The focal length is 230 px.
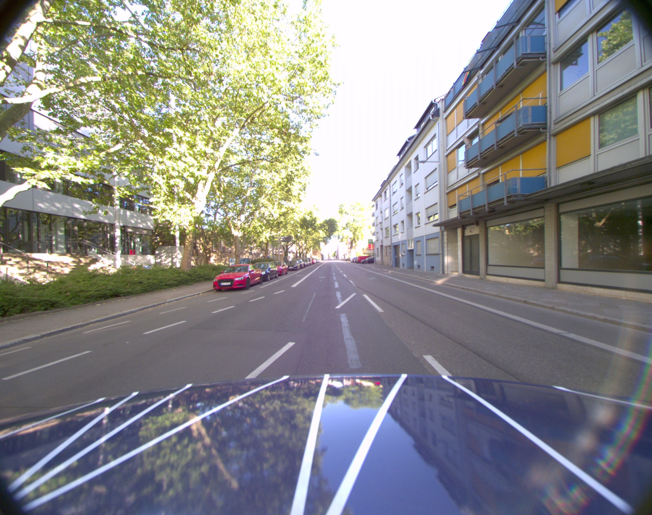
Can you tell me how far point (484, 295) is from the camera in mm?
9544

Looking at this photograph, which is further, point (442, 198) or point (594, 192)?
point (442, 198)

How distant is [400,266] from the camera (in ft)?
94.4

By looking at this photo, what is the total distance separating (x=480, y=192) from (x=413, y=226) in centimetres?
1054

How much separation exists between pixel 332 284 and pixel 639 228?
17.3 metres

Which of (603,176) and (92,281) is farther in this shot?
(92,281)

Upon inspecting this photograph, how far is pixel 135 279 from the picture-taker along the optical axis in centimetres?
1136

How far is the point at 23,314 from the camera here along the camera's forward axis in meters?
6.64

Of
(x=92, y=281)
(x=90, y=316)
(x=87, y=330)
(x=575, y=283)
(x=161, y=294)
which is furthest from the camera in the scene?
(x=161, y=294)

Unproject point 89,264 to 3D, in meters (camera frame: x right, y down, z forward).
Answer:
(-15.91, 0.30, 15.35)

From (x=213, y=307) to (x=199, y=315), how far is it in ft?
3.76

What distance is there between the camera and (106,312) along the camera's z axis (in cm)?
789

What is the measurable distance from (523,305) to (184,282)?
52.7ft

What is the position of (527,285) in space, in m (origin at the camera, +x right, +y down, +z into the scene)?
(8.92, 1.15, 10.22)

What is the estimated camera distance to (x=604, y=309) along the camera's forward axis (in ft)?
21.0

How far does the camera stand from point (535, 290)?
971cm

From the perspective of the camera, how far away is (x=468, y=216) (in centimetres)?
1214

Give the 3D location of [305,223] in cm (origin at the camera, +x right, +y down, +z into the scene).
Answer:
(-315, -518, 3279)

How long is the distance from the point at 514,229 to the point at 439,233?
570 centimetres

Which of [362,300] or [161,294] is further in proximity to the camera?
[161,294]

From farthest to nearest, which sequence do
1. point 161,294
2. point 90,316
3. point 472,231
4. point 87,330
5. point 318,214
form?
point 318,214, point 472,231, point 161,294, point 90,316, point 87,330

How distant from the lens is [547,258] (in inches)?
360

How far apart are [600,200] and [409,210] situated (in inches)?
717
